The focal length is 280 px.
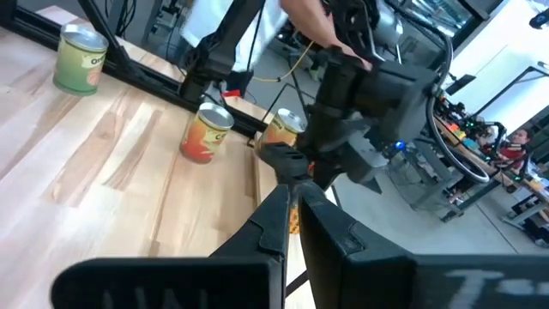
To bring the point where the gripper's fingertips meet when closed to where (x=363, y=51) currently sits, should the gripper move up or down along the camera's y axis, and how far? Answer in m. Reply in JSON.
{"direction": "up", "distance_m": 0.131}

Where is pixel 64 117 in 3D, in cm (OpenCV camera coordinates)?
(-33.5, -5.8, 44.7)

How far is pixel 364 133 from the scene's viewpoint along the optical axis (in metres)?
0.354

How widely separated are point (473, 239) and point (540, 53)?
2536mm

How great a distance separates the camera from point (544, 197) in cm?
382.6

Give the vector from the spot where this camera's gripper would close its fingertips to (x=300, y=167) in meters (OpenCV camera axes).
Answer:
(0.022, -0.001, 0.214)

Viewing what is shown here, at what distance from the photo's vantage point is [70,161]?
39.5 centimetres

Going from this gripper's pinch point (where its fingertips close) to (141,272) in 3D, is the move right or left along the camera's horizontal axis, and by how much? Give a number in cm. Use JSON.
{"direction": "left", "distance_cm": 2.7}

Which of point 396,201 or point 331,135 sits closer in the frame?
point 331,135

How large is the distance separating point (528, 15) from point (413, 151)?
234.5 cm

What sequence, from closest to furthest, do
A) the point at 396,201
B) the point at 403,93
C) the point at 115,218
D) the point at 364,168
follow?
the point at 403,93 → the point at 364,168 → the point at 115,218 → the point at 396,201

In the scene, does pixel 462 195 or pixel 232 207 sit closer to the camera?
pixel 232 207

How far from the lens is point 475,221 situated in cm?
391.7

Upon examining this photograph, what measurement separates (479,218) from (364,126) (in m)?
4.890

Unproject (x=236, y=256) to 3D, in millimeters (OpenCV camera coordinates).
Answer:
(-7, 21, 58)

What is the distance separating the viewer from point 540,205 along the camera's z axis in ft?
13.958

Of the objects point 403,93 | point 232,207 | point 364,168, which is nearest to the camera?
point 403,93

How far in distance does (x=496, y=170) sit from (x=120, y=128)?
3.417 meters

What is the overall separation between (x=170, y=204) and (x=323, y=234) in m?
0.407

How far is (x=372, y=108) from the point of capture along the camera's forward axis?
0.305m

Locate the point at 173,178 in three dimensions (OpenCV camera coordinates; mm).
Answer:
(-168, 44, 476)

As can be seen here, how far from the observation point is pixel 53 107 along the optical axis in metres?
0.447

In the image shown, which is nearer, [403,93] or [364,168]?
[403,93]

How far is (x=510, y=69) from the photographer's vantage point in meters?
3.684

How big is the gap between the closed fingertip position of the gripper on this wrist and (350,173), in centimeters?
25.9

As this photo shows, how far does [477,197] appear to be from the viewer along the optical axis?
10.396 ft

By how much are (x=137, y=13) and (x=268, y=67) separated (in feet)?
6.383
